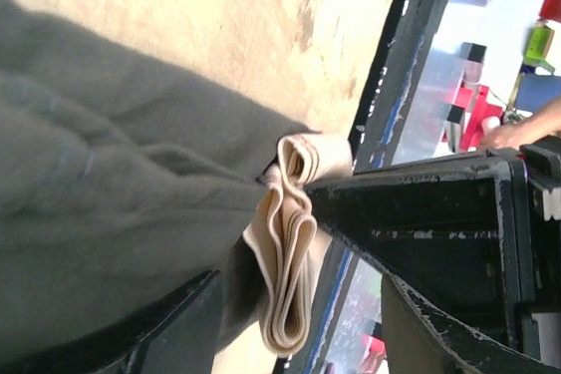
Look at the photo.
How big is the sideways gap from the hand to the grey cloth near (91,196), and which way?
(A) 38 mm right (B) 38 mm left
Answer: (B) 38 mm left
Where along the depth axis is the grey cloth near (91,196), counting from the camera?
(A) 236 mm (B) 395 mm (C) 141 mm (D) 84 mm
Answer: (D) 84 mm
